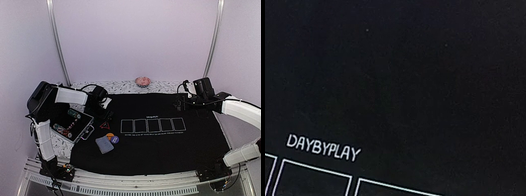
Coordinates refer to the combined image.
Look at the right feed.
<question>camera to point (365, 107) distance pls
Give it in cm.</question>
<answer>Around 29.9 cm</answer>
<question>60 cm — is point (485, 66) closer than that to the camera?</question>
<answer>Yep</answer>
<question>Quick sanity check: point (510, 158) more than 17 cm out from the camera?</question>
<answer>Yep</answer>
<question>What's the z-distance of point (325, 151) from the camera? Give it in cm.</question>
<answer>Around 29.2 cm</answer>
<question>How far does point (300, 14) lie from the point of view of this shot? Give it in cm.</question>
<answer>Around 36.1 cm</answer>
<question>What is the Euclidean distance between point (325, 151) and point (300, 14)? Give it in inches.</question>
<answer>Around 6.3 in</answer>
